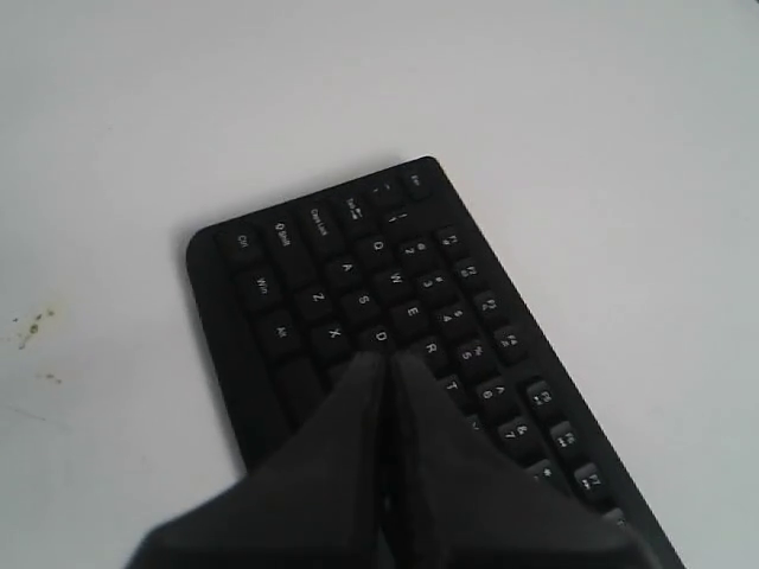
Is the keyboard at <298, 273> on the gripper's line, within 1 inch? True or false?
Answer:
False
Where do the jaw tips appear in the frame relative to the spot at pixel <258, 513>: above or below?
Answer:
Above
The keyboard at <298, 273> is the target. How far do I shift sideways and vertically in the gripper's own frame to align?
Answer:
1.5 inches to the left, 1.1 inches down
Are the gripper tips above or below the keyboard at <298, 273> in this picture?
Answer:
Below
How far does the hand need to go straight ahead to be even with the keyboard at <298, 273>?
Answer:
6.1 inches
